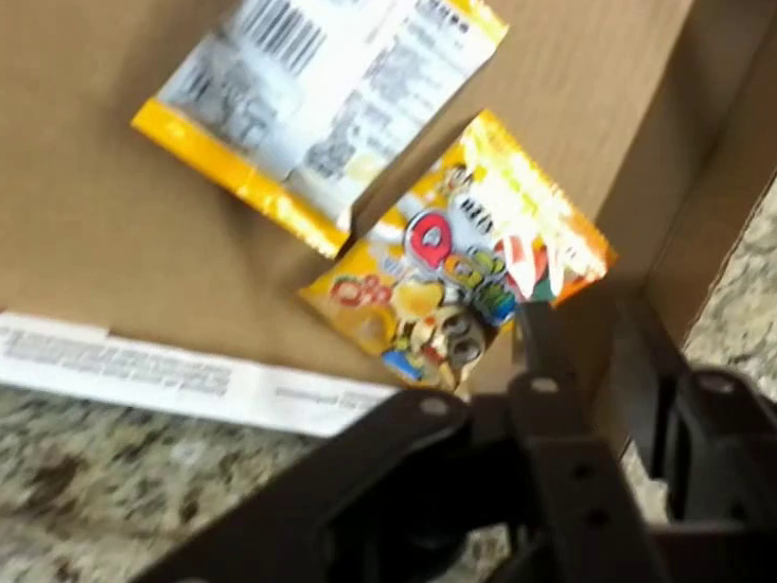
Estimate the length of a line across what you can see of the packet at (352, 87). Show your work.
Real span ≈ 7.8 cm
Endpoints: (236, 6), (417, 133)
Span in the image = √((417 - 236)² + (133 - 6)²) = 221 px
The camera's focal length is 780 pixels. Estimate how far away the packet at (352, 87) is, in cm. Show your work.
Distance from the camera = focal length · real span / span in the image = 780 · 7.8 / 221 = 27.5 cm
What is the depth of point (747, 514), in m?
0.10
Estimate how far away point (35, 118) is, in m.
0.30
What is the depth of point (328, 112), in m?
0.28
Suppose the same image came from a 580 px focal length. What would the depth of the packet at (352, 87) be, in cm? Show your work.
Distance from the camera = focal length · real span / span in the image = 580 · 7.8 / 221 = 20.5 cm
